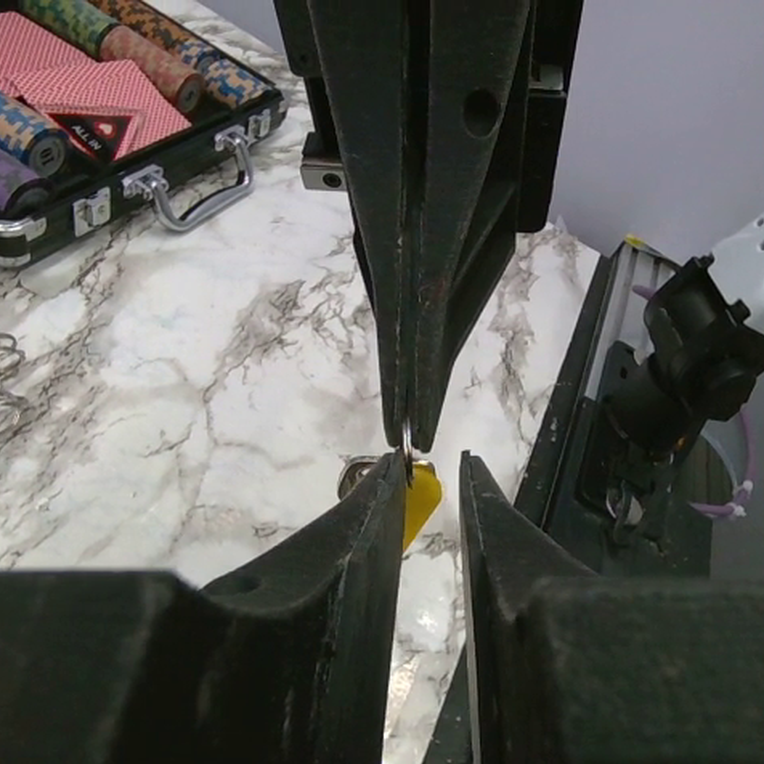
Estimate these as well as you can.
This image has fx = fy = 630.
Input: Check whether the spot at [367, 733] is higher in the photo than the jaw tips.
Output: no
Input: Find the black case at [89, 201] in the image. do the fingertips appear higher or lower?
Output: lower
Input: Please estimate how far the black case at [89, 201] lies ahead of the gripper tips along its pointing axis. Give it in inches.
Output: 9.6 in
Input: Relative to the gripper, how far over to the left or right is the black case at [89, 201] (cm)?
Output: left by 21.4 cm
